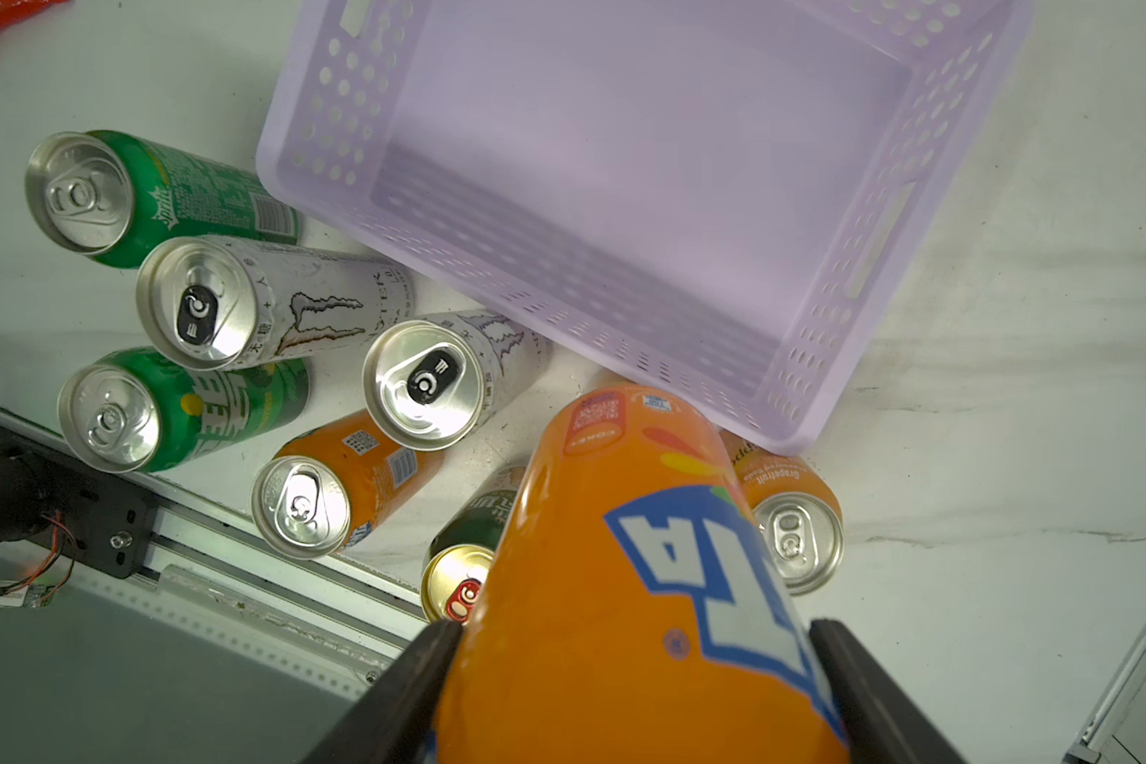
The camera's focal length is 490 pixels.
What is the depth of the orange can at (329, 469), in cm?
25.1
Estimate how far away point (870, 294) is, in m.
0.264
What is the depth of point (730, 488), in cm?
10.5
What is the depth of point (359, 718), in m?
0.070
